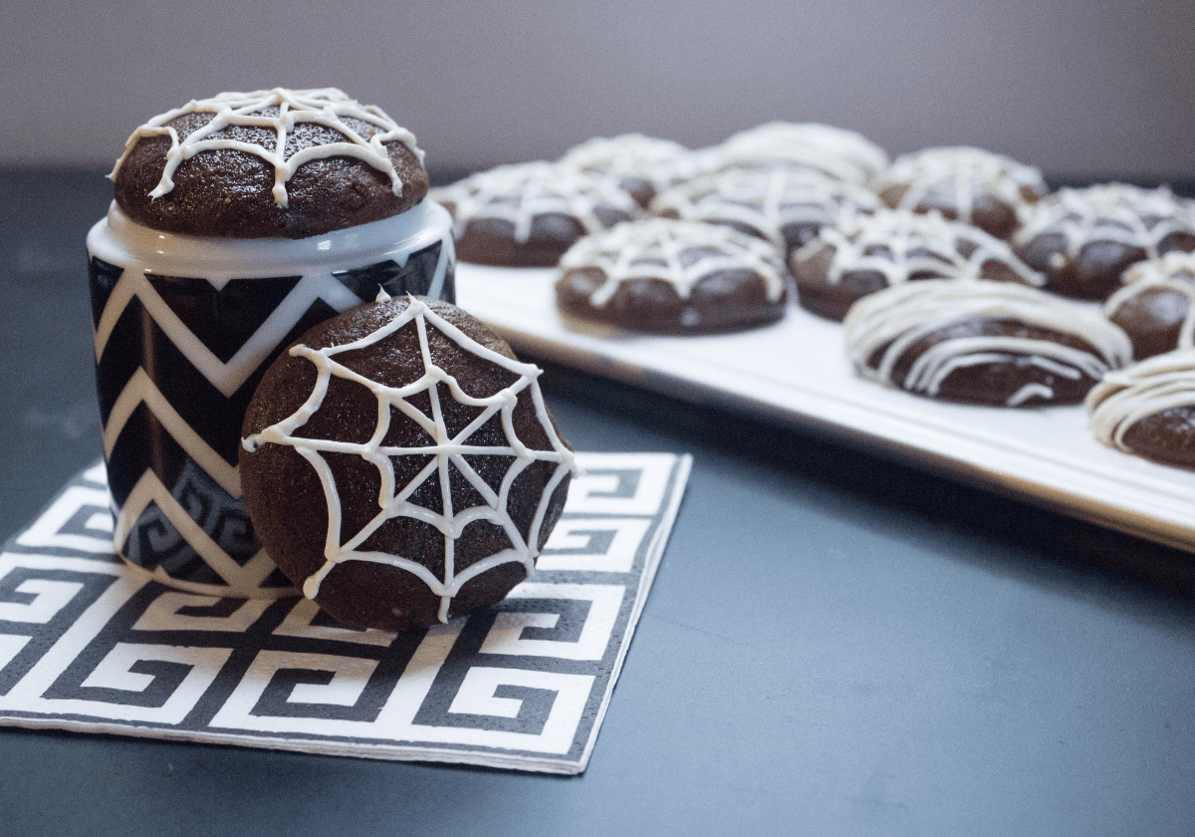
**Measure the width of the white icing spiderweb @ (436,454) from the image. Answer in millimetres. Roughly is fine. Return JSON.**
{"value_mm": 66}

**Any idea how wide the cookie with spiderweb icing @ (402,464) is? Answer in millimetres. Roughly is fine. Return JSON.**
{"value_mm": 71}

